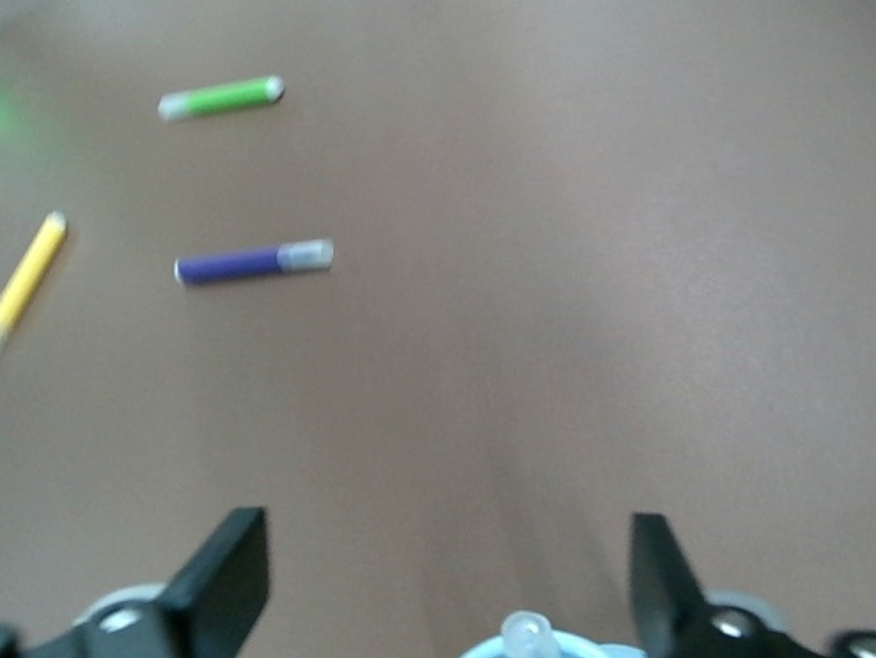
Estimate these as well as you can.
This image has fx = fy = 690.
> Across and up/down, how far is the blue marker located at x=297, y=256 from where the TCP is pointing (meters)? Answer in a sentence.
In the wrist camera view, aligning the jaws with the blue marker located at x=297, y=256 takes a move of 0.122 meters left and 0.044 meters up.
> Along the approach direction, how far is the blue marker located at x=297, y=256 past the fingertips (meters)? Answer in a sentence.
The remaining forward travel before the fingers are even with the blue marker located at x=297, y=256 is 0.301 meters.
